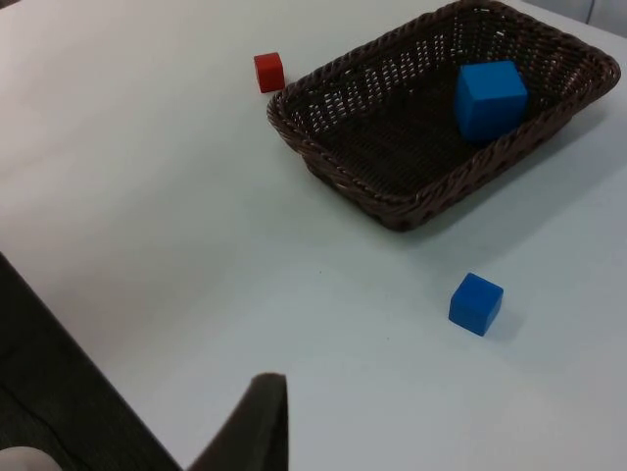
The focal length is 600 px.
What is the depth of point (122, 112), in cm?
66.8
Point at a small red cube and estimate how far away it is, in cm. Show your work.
Pixel: (268, 66)
Opposite edges: (256, 74), (282, 70)
Span in pixels = √((282 - 256)² + (74 - 70)²) = 26 px
True span ≈ 2.9 cm
Distance = focal length × true span / span in pixels = 600 × 2.9 / 26 = 66.9 cm
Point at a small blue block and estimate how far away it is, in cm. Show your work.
Pixel: (475, 301)
Opposite edges: (463, 327), (486, 281)
Span in pixels = √((486 - 463)² + (327 - 281)²) = 51 px
True span ≈ 3.9 cm
Distance = focal length × true span / span in pixels = 600 × 3.9 / 51 = 45.9 cm
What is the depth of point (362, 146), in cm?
58.1
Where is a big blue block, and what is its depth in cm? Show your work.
Pixel: (491, 95)
Opposite edges: (455, 106), (527, 98)
Span in pixels = √((527 - 455)² + (106 - 98)²) = 72 px
True span ≈ 6.8 cm
Distance = focal length × true span / span in pixels = 600 × 6.8 / 72 = 56.7 cm
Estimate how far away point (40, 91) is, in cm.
70.8
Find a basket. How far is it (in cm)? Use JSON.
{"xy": [368, 120], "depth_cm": 60.4}
